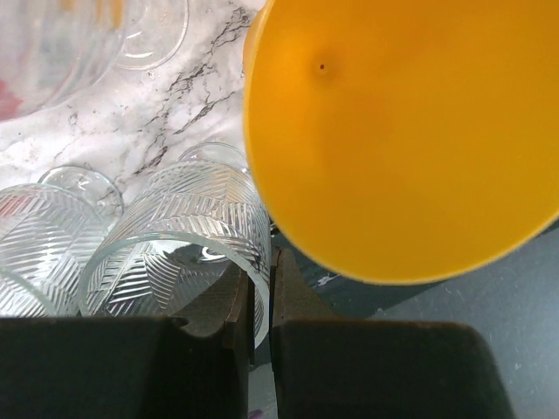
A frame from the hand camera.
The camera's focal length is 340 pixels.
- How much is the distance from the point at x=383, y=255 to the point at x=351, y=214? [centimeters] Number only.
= 1.6
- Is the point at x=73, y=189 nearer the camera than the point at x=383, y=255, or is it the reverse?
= point at x=383, y=255
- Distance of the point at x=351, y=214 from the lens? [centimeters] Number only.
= 10.0
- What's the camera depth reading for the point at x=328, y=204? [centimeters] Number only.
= 9.8
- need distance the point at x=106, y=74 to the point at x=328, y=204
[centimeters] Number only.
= 17.9
